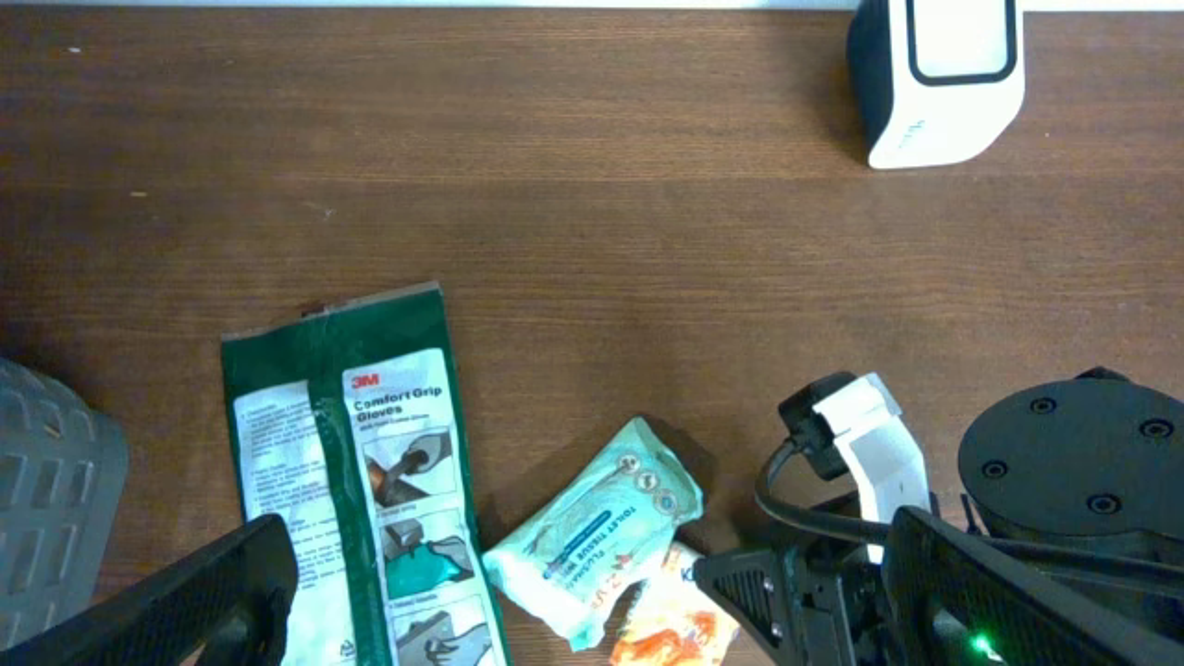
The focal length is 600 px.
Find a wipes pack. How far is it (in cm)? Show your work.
Location: (585, 548)
Endpoints: (529, 610), (683, 469)
Span in the image = √((683 − 529)² + (610 − 469)²) = 209 px
Actual span ≈ 11.4 cm
Depth = focal length × actual span ÷ span in the image = 600 × 11.4 ÷ 209 = 32.7 cm
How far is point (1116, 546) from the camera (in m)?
0.152
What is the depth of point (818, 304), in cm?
40.3
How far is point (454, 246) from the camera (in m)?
0.397
